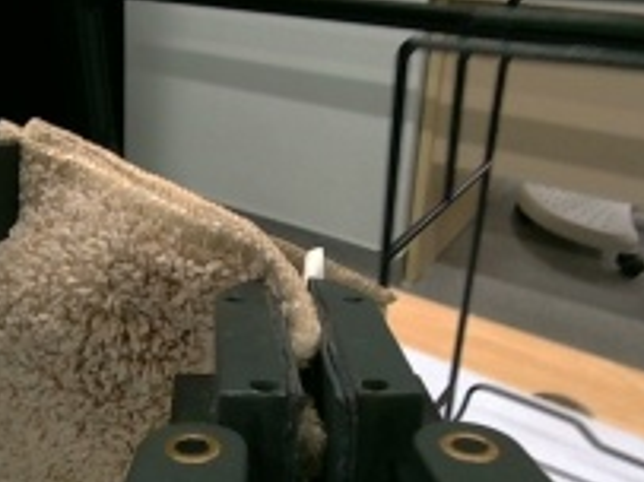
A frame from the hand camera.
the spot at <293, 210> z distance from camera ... 1.8m
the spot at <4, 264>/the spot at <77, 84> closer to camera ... The spot at <4, 264>
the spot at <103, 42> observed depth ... 1.6m
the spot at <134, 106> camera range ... 1.9m
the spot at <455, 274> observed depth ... 1.8m
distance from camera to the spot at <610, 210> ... 1.9m
